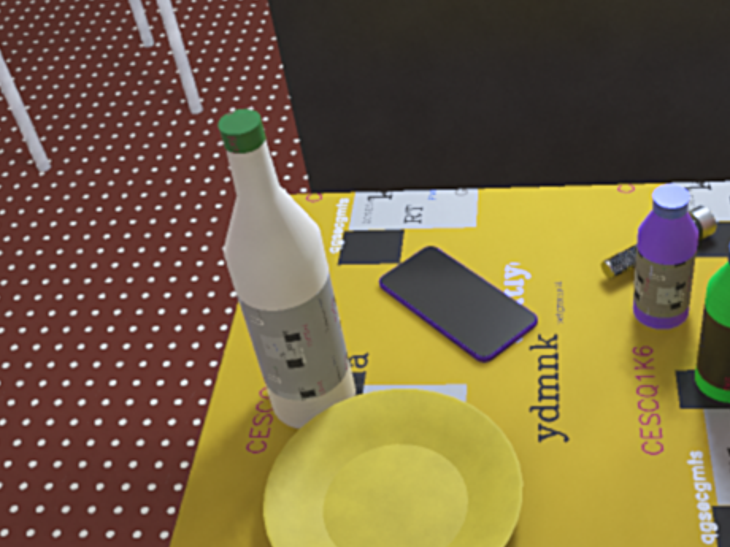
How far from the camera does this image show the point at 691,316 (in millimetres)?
934

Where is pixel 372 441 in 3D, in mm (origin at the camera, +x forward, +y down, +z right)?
(874, 144, 6)

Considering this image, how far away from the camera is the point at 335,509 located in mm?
832

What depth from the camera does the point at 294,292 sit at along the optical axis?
0.790 m

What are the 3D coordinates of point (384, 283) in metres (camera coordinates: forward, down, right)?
(1.011, 0.009, 0.020)

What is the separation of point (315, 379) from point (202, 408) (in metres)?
1.011

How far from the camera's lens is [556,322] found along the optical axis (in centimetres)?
95.2

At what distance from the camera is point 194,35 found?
278.9 cm

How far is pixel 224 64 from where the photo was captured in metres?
2.663

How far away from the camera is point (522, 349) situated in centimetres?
93.4

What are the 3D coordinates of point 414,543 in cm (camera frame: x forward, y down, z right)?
(79.9, 21.1, 3.9)

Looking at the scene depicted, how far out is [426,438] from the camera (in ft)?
2.847

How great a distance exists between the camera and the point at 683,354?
903 millimetres
